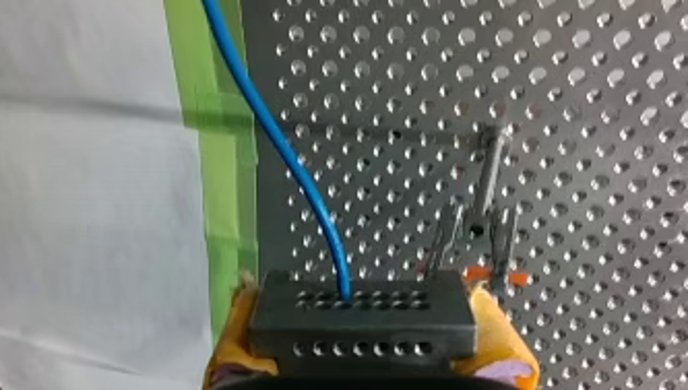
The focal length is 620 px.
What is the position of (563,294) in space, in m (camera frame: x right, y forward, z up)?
(0.139, 0.392, -0.063)

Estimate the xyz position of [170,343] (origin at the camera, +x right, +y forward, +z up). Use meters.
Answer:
(-0.144, 0.512, -0.123)

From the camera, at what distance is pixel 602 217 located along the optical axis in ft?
1.201

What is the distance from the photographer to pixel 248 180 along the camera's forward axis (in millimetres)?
423

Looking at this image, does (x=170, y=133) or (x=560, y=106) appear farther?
(x=170, y=133)

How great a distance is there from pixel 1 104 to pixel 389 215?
0.297 m

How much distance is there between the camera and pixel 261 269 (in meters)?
0.450

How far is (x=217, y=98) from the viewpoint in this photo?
0.405m

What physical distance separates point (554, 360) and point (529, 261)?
0.258 ft

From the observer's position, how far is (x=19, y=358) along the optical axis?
60.5 cm

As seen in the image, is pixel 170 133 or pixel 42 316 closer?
pixel 170 133

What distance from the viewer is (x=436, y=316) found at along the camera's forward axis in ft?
0.367

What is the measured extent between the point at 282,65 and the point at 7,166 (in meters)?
0.253

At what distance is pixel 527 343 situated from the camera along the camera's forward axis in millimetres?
414

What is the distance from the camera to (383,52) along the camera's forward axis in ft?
1.207

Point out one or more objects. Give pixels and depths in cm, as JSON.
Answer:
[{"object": "tabletop", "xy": [635, 116], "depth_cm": 33.9}, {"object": "connector", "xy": [362, 306], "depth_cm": 11.6}]

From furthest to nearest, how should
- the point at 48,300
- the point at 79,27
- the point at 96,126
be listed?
1. the point at 48,300
2. the point at 96,126
3. the point at 79,27

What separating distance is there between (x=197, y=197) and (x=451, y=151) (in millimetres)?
184
